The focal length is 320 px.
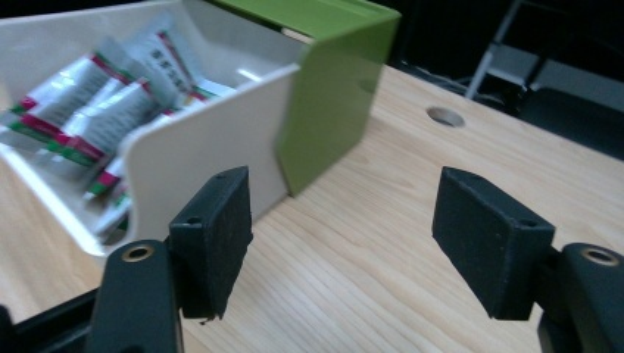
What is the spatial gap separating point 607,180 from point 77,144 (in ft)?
1.609

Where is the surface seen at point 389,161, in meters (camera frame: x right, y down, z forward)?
(0.078, -0.015, 0.322)

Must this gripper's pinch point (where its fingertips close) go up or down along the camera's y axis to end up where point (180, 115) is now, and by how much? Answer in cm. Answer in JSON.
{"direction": "up", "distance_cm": 3.1}

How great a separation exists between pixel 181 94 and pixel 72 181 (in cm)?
9.6

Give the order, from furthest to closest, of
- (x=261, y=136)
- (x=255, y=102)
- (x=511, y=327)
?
(x=511, y=327), (x=261, y=136), (x=255, y=102)

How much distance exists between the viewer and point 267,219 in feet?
0.792

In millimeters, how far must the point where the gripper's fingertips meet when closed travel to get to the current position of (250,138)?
81

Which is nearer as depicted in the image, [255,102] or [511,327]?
[255,102]

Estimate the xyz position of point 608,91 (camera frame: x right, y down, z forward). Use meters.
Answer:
(1.311, -0.372, 1.404)

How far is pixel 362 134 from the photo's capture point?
0.330 metres

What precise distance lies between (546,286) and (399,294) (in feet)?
0.505

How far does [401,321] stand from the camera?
0.645 ft

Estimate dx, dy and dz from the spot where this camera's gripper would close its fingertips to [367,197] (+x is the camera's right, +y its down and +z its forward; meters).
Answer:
(0.039, 0.012, 0.163)

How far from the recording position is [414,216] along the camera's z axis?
0.267 meters

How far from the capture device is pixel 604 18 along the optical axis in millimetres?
1421

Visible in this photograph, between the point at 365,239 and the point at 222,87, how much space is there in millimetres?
160

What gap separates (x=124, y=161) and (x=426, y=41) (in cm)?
214.5

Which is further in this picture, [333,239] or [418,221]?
[418,221]

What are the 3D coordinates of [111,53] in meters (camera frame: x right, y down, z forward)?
(-0.124, -0.076, 0.197)

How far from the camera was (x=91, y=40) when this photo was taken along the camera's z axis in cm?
20.3

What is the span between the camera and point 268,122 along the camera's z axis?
0.182m

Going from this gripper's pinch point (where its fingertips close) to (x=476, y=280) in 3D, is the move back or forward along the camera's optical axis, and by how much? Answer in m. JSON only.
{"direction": "back", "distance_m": 0.031}

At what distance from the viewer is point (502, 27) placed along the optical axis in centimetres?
150.1

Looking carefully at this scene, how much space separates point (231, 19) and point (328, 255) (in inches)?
7.17

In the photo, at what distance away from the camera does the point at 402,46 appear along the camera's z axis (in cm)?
178.0

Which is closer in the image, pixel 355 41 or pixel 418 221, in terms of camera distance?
pixel 355 41

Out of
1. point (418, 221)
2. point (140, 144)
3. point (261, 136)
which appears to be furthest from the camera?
point (418, 221)
